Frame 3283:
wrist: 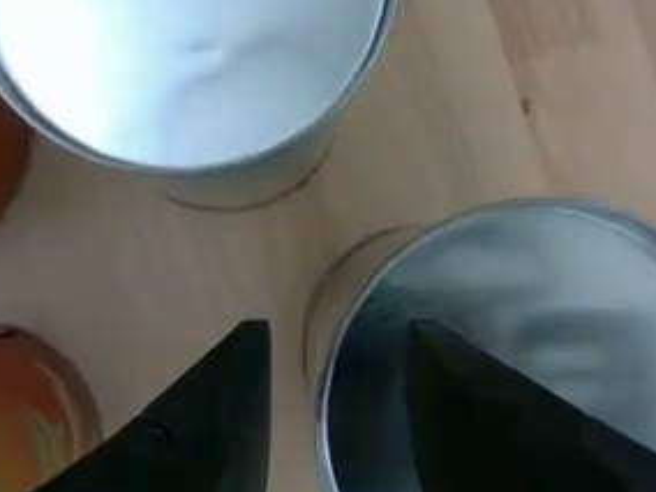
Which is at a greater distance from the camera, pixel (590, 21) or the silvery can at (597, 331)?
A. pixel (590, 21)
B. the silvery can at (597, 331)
A
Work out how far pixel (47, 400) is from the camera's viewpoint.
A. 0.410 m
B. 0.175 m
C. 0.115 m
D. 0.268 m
B
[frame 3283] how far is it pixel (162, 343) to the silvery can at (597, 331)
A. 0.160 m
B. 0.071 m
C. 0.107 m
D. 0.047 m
A
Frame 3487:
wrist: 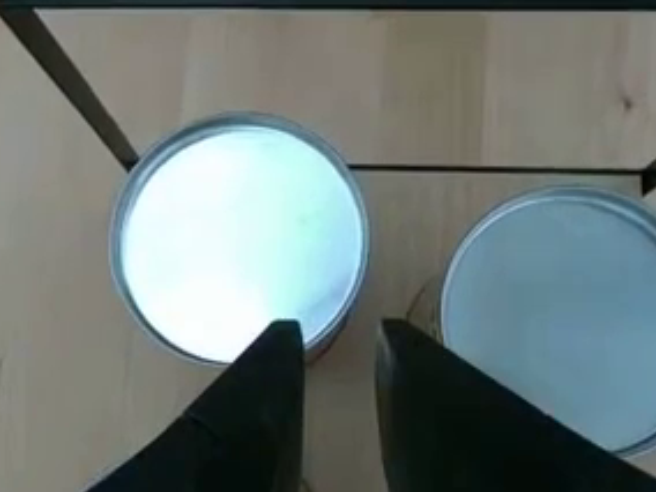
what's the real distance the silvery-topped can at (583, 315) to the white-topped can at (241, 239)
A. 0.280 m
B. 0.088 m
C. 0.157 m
B
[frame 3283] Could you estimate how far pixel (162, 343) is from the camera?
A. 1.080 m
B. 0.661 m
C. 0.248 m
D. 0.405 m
C
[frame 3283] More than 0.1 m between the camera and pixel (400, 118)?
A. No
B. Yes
B
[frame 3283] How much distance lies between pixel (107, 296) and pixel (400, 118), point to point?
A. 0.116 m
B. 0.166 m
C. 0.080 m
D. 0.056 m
A
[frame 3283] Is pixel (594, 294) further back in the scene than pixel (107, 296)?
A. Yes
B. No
B
